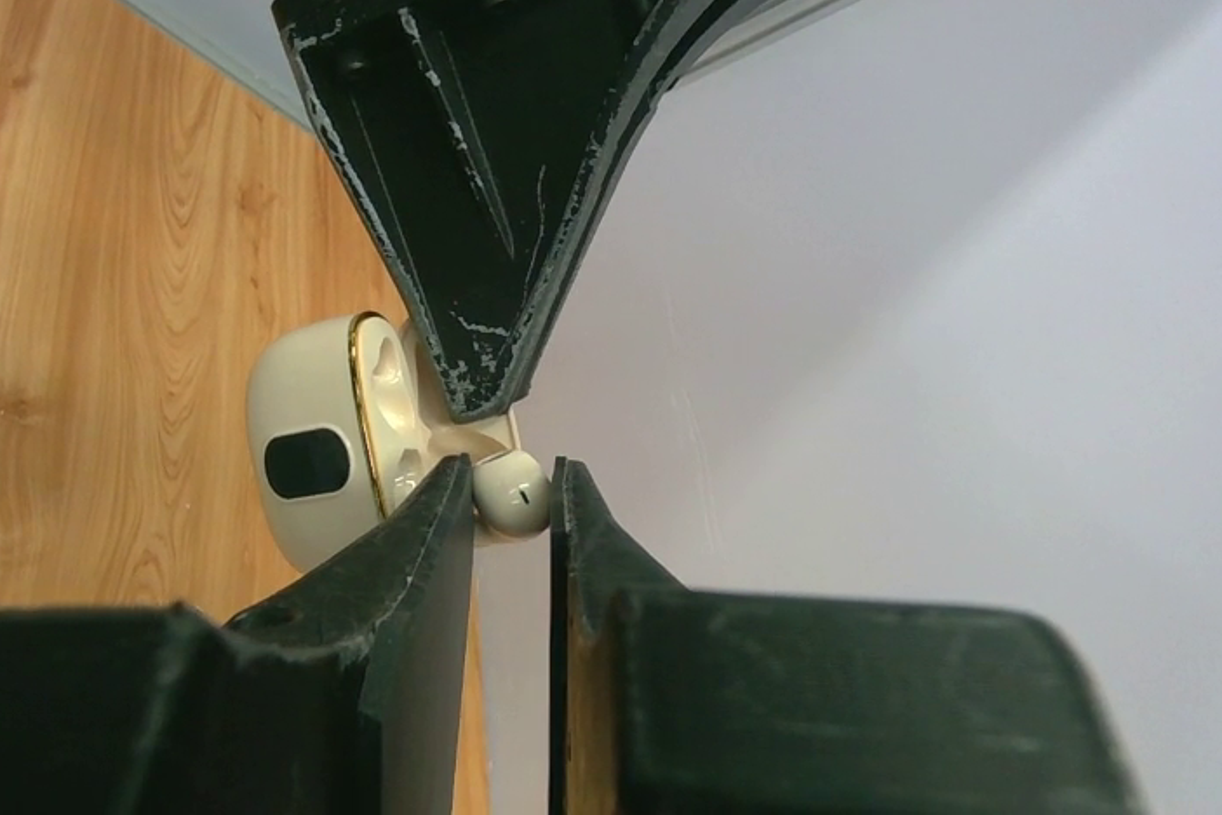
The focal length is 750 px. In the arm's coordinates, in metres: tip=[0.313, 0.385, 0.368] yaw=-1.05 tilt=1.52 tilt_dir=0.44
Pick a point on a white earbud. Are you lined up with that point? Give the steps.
White earbud: pixel (509, 483)
Going straight down, the gripper lands at: (500, 483)
Error right in the image ≈ -0.004 m
Error up in the image ≈ -0.003 m
Image right, in the arm's axes = (cos(yaw), sin(yaw)) = (cos(-1.05), sin(-1.05)) = (0.498, -0.867)
Image up, in the arm's axes = (-sin(yaw), cos(yaw)) = (0.867, 0.498)
Move = error right * image right + error up * image up = -0.004 * (0.498, -0.867) + (-0.003) * (0.867, 0.498) = (-0.005, 0.002) m
New position = tip + move = (0.313, 0.385) + (-0.005, 0.002) = (0.308, 0.387) m
Distance to move = sqrt((-0.005)^2 + 0.002^2) = 0.005 m
Lined up (within 0.02 m)? 0.005 < 0.02, so yes
